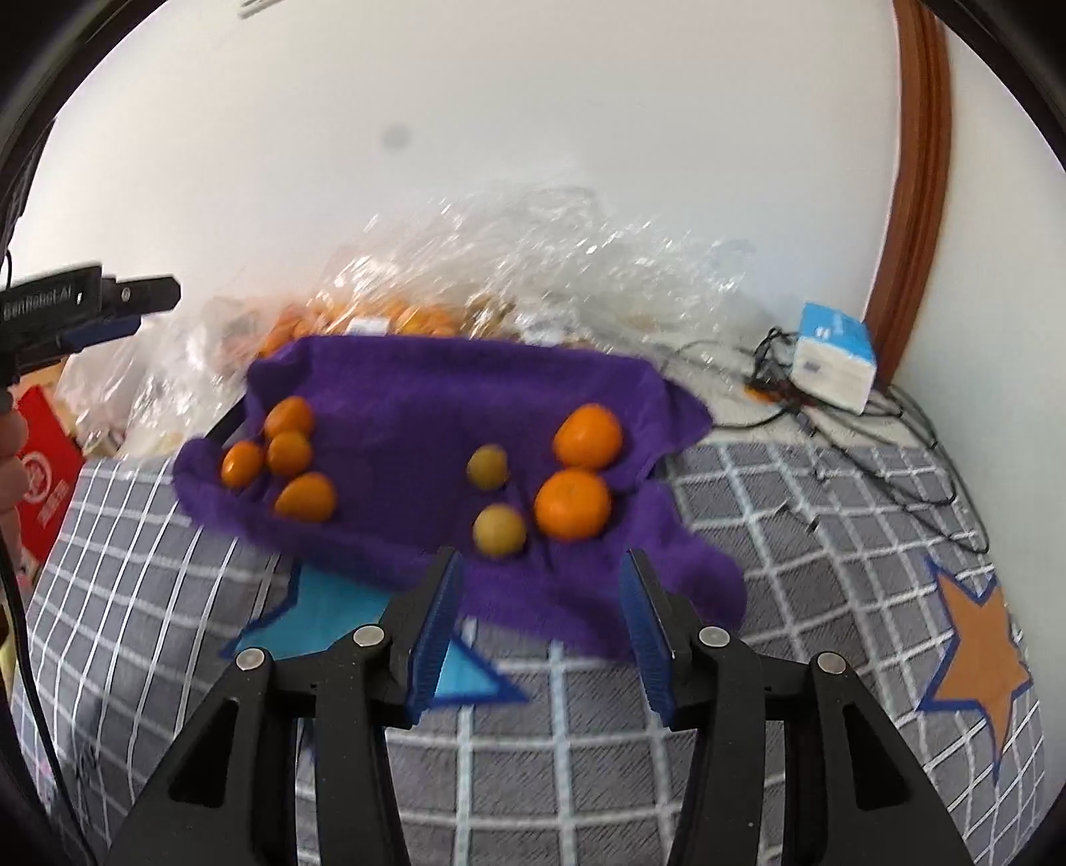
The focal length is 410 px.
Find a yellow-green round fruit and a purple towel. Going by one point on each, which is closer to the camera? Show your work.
Yellow-green round fruit: at (498, 527), depth ≈ 20.4 cm
Purple towel: at (405, 410), depth ≈ 31.3 cm
Compare the depths: 20.4 < 31.3
Answer: yellow-green round fruit
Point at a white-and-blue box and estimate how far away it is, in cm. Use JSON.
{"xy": [834, 365], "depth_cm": 31.9}
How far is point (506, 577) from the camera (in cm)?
17.2
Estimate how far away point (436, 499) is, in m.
0.247
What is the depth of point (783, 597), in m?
0.194
